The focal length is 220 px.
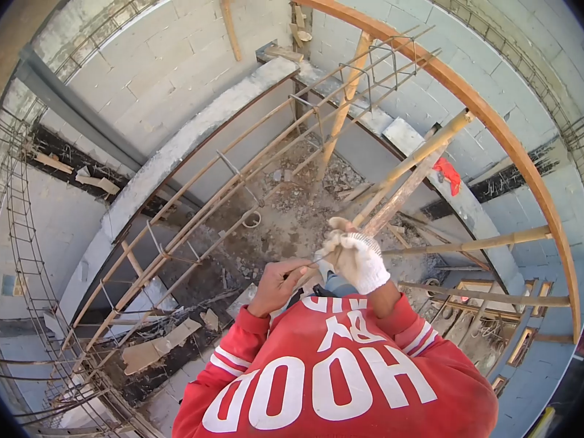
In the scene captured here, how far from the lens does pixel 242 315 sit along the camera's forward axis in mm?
408

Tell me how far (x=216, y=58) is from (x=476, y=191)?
288.6 cm

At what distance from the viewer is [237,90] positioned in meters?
1.753

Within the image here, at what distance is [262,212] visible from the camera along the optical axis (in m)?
3.655

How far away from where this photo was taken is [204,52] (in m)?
1.428

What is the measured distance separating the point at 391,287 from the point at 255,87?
1.999 meters

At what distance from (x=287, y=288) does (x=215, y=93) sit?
7.516ft

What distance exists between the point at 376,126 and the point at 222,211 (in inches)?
102.93

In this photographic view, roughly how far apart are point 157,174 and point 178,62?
0.981 m

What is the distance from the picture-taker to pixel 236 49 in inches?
63.10

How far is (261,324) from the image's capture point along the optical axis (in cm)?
41.2

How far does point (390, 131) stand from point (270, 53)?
5.041 ft

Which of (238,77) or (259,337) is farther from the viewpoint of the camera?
(238,77)

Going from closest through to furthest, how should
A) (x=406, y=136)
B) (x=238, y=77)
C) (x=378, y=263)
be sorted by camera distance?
(x=378, y=263), (x=406, y=136), (x=238, y=77)

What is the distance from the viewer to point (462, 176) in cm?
185.4

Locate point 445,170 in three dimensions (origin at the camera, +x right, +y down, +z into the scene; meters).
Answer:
(1.344, -0.406, 1.596)

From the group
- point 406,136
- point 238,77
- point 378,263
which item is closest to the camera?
point 378,263

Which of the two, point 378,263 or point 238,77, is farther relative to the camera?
point 238,77

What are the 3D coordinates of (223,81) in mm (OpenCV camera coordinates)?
(-699, -1389, 1889)

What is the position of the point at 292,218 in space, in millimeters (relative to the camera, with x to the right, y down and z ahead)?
(8, -12, 3633)

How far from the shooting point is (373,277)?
0.383 meters

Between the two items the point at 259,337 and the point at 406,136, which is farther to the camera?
the point at 406,136

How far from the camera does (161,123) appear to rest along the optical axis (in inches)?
68.59
